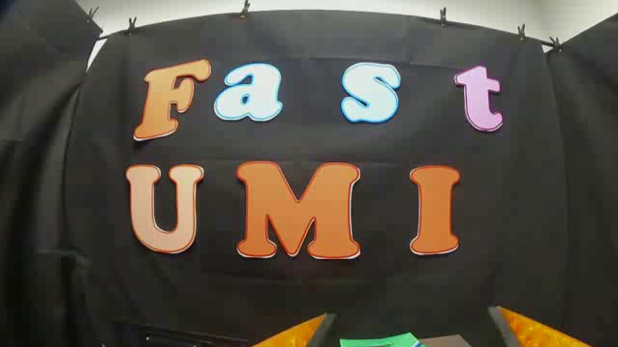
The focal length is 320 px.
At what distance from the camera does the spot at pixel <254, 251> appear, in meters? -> approximately 0.948 meters
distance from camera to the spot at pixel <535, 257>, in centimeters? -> approximately 87.0 centimeters
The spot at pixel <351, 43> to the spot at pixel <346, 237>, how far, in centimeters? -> approximately 80.0 centimeters
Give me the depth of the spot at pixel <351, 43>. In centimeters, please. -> approximately 110.0 centimeters
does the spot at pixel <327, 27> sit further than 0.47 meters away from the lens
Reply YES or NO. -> YES
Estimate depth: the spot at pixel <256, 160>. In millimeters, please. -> approximately 1006 millimeters
